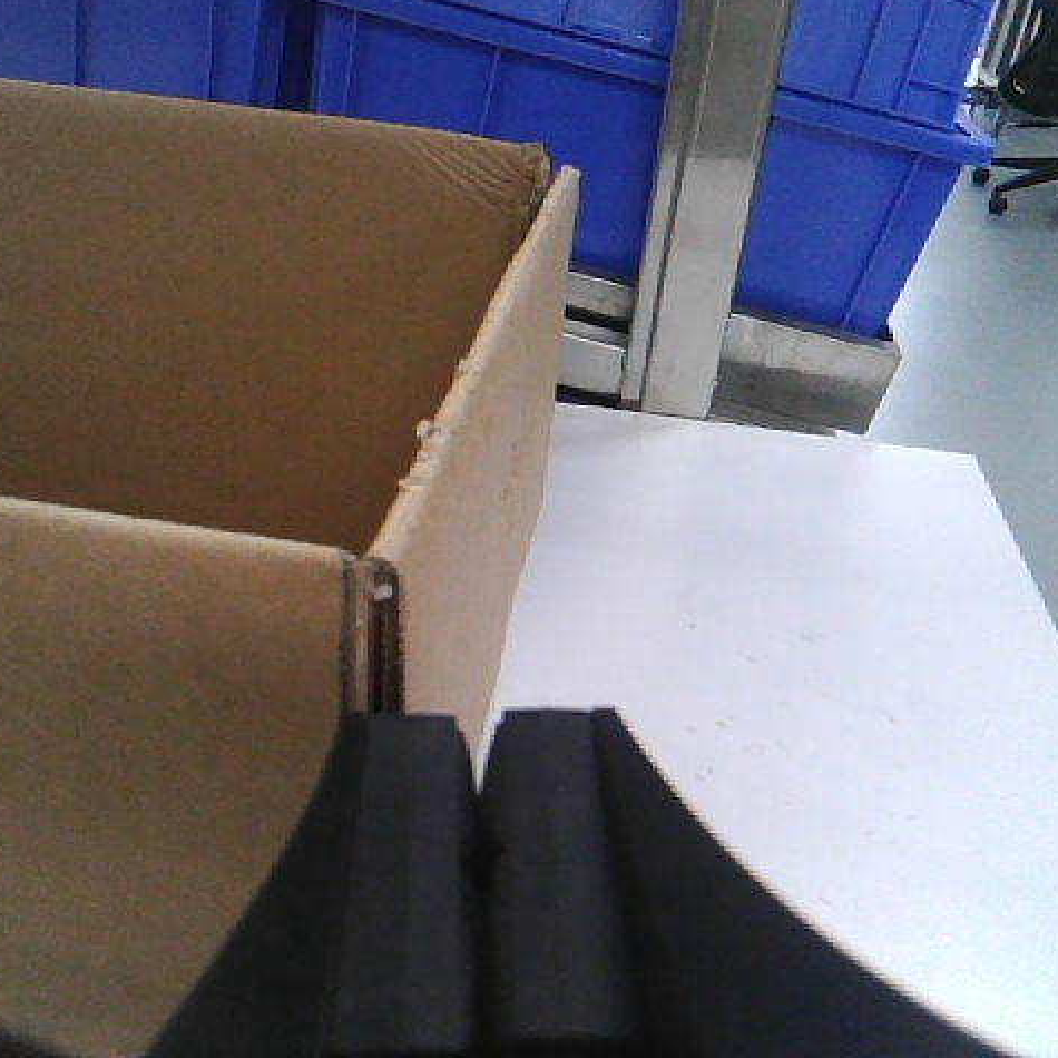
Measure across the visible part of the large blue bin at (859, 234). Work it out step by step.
Physical size ≈ 14.9 cm
Endpoints: (840, 329), (885, 115)
Size in the image = √((885 − 840)² + (329 − 115)²) = 219 px
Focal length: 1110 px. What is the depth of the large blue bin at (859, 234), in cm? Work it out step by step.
Distance = focal length × physical size ÷ size in the image = 1110 × 14.9 ÷ 219 = 75.5 cm
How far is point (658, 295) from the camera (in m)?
0.734
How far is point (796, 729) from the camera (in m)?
0.513
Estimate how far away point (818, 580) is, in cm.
61.1
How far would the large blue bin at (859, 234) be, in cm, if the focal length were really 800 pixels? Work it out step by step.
Distance = focal length × physical size ÷ size in the image = 800 × 14.9 ÷ 219 = 54.4 cm
